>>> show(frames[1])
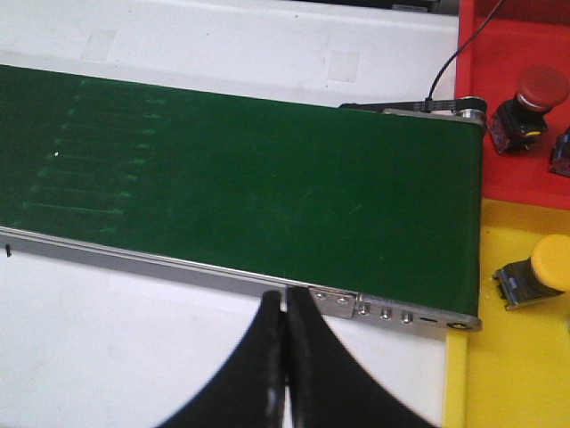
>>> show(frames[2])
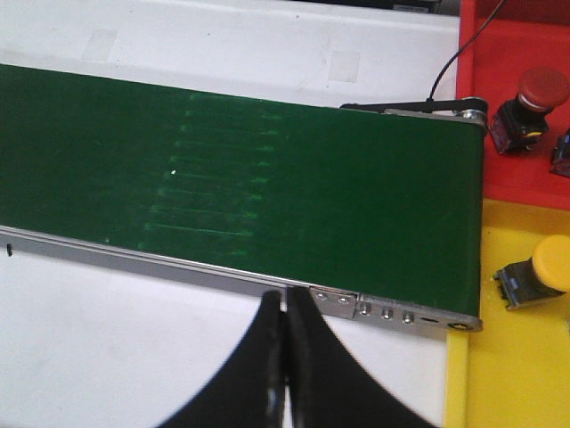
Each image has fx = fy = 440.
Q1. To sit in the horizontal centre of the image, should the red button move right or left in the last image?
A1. left

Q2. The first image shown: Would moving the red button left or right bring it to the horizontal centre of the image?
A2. left

